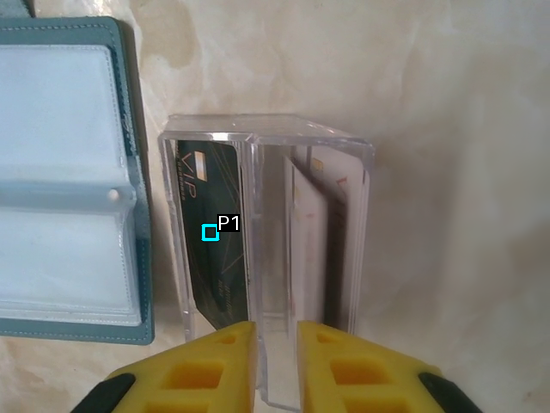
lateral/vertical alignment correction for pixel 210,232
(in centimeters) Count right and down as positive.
(-2.7, -0.5)
